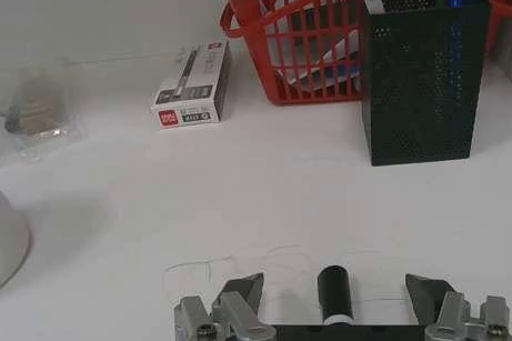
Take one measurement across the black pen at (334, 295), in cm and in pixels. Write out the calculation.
Real size ≈ 1.6 cm
Opposite edges: (317, 297), (349, 294)
Size in the image = √((349 - 317)² + (297 - 294)²) = 32 px
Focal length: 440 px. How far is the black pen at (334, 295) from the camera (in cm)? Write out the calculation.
Distance = focal length · real size / size in the image = 440 · 1.6 / 32 = 22.0 cm
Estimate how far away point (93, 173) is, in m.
0.348
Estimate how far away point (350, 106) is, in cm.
39.1
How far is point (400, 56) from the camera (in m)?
0.266
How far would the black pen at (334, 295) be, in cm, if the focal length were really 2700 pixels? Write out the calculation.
Distance = focal length · real size / size in the image = 2700 · 1.6 / 32 = 135.0 cm
